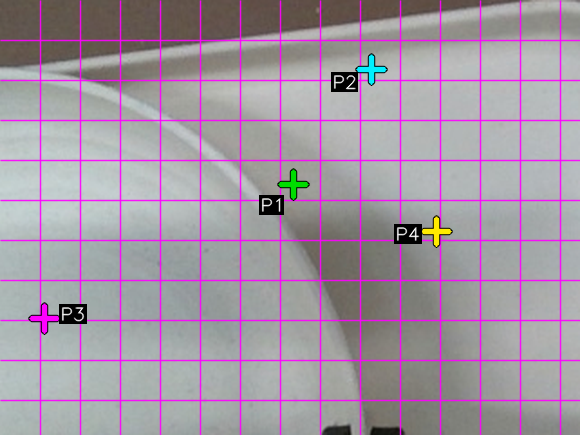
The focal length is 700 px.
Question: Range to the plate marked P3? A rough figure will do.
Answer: ~203 millimeters.

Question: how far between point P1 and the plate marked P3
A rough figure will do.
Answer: ~78 millimeters.

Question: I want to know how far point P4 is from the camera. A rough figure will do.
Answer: ~171 millimeters.

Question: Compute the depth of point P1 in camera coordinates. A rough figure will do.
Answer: ~183 millimeters.

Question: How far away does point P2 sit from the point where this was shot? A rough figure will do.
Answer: ~177 millimeters.

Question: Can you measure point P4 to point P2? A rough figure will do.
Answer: ~45 millimeters.

